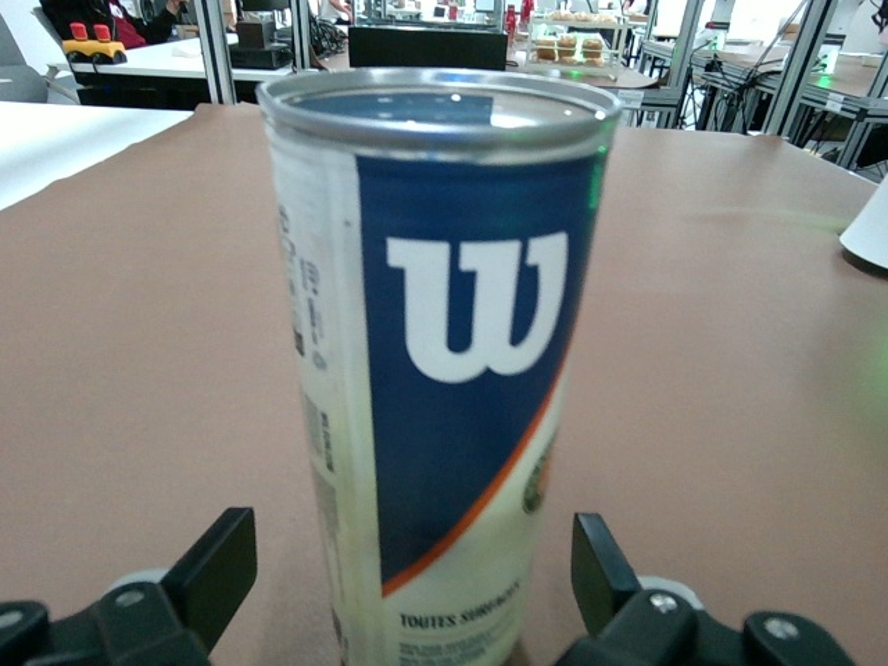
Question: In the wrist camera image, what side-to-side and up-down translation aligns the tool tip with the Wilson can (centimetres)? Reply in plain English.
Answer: Depth aside, aligning with the Wilson can needs a move of 0.9 centimetres right and 9.5 centimetres up.

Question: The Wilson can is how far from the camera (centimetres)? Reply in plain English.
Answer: The Wilson can has a depth from the camera of 9.9 centimetres.

